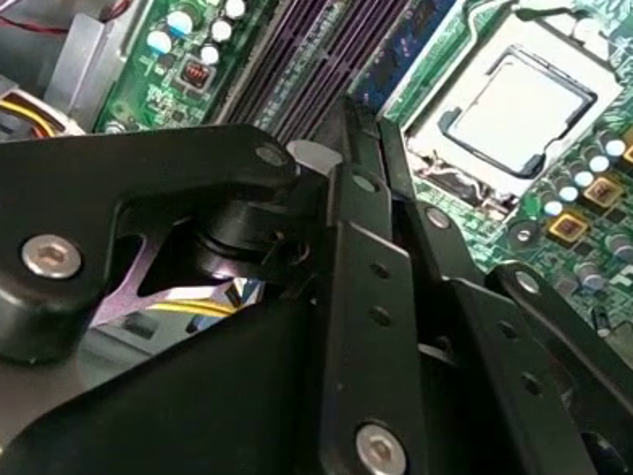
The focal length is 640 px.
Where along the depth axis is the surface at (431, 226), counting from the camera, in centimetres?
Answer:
Estimated at 12.9 centimetres.
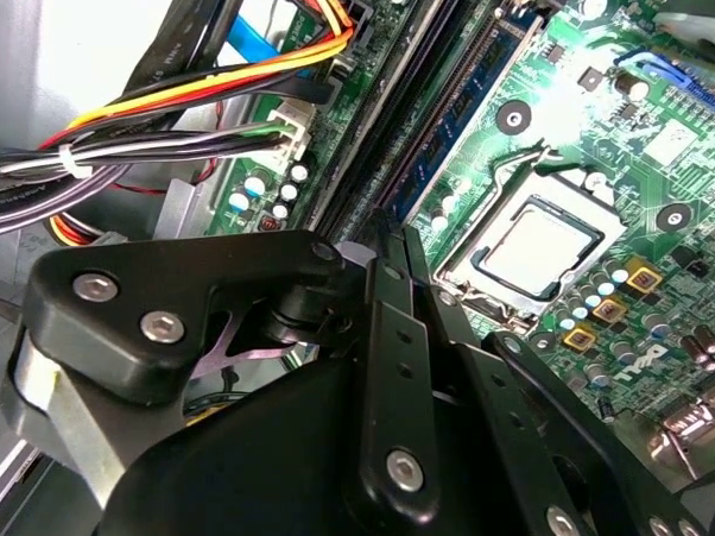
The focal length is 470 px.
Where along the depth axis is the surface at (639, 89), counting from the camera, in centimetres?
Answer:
Estimated at 14.3 centimetres.
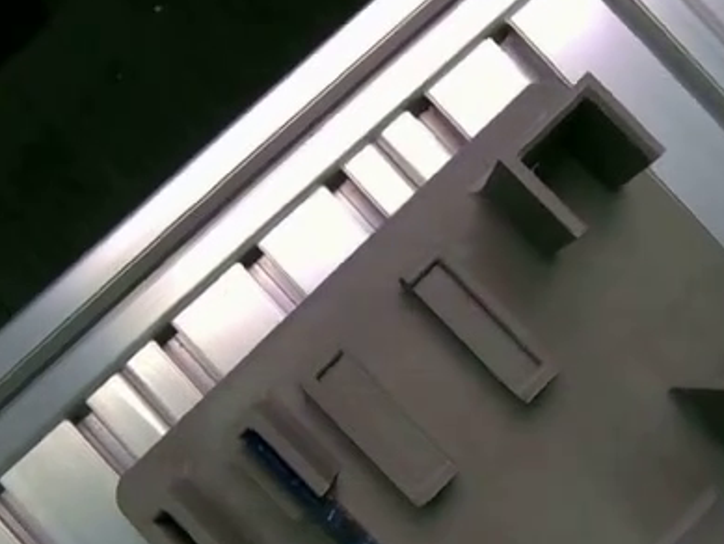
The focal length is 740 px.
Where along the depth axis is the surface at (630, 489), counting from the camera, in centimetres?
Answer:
Estimated at 23.9 centimetres.
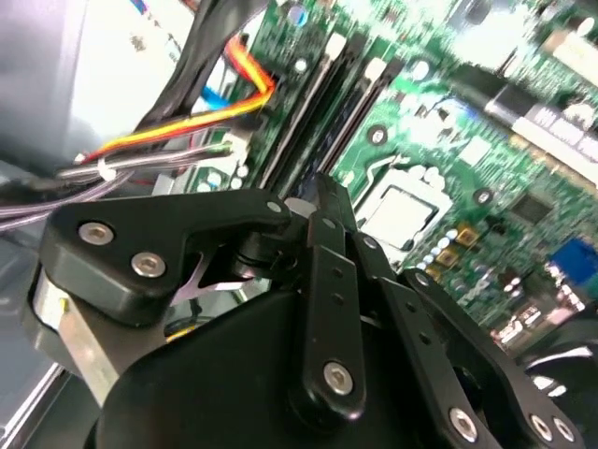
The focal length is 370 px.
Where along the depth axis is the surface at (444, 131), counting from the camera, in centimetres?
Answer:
Estimated at 19.9 centimetres.
